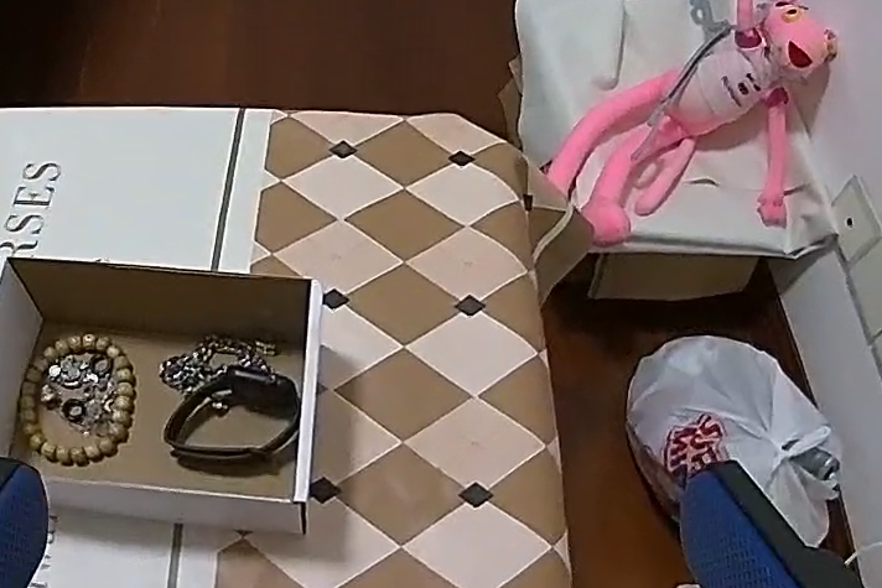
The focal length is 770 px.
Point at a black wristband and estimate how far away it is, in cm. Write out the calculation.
Pixel: (268, 391)
Endpoints: (170, 416), (299, 416)
Apparent span = 299 - 170 = 129 px
Actual span ≈ 7.2 cm
Depth = focal length × actual span / apparent span = 770 × 7.2 / 129 = 43.0 cm
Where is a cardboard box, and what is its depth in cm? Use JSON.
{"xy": [151, 313], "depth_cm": 42.8}
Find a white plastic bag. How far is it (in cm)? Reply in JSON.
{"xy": [722, 397], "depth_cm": 77.2}
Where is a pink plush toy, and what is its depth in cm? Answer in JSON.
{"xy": [777, 45], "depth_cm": 75.9}
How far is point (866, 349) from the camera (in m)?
0.732
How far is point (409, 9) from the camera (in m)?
1.352
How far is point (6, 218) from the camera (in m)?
0.490
